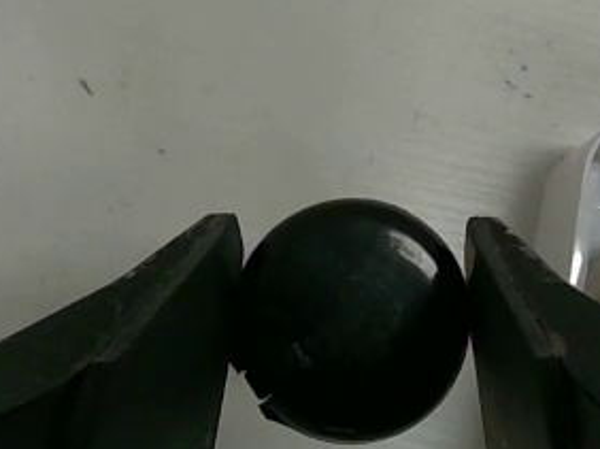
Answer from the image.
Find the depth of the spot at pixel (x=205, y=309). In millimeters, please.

124 mm

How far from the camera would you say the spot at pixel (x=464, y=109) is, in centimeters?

25.3 cm

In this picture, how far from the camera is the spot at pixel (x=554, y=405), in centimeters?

7.8 cm

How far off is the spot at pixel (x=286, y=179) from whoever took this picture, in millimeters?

251 mm

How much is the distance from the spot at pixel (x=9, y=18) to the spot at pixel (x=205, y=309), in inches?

6.7 in

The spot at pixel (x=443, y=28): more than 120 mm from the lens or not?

yes

